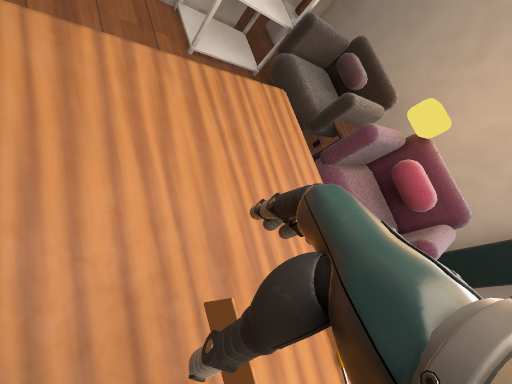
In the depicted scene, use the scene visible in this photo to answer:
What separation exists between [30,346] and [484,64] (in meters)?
3.319

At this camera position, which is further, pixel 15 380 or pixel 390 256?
pixel 15 380

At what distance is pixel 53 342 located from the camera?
0.261m

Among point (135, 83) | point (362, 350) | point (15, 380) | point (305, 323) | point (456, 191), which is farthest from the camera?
point (456, 191)

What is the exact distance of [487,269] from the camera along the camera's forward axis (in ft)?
6.885

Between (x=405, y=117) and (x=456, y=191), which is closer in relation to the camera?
(x=456, y=191)

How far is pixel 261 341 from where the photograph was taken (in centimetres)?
10.7

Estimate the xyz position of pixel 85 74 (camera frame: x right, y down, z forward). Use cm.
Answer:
(-27.4, -18.9, 39.9)

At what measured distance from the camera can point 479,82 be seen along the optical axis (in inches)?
89.96

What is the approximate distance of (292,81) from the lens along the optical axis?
73.64 inches

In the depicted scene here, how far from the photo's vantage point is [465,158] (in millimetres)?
2396

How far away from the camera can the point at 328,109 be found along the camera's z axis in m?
1.701

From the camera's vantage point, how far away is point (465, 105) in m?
2.368

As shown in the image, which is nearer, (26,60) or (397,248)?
(397,248)

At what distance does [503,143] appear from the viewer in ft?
7.219

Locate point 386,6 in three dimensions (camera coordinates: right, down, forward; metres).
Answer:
(1.470, -2.090, 2.798)

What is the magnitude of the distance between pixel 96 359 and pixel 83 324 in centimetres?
4.1

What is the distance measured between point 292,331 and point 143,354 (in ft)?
0.967

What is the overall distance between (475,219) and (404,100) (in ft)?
4.592

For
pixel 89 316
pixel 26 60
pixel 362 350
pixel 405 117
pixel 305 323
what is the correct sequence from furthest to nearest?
pixel 405 117
pixel 26 60
pixel 89 316
pixel 305 323
pixel 362 350

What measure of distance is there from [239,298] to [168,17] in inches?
85.86

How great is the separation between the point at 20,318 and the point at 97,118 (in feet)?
0.903

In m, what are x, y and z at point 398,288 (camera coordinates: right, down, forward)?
(0.039, 0.027, 0.069)
